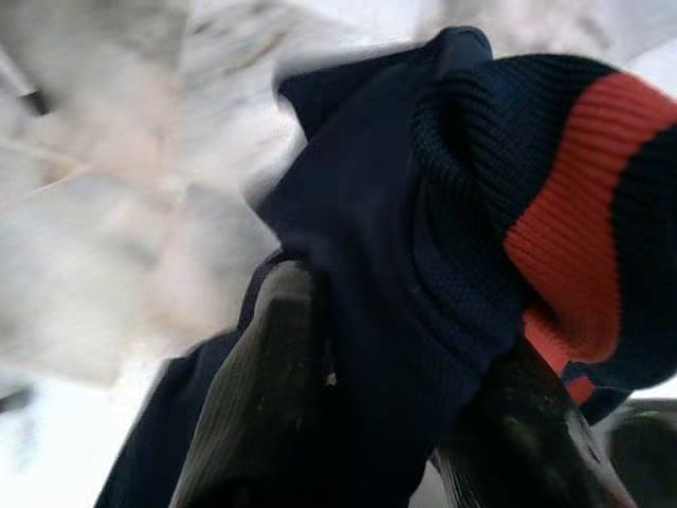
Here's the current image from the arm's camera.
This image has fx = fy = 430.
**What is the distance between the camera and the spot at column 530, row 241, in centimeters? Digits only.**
5.6

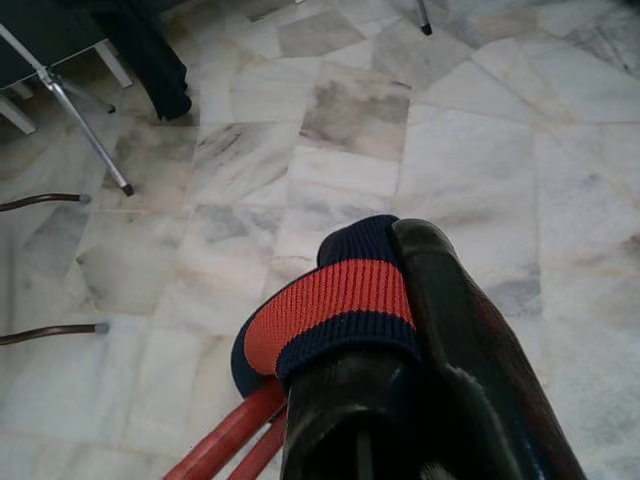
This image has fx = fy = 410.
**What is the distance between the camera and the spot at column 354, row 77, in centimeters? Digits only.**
126.0

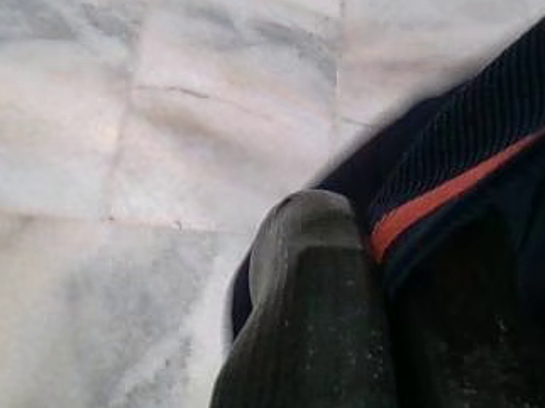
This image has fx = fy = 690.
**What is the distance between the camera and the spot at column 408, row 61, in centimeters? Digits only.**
102.2

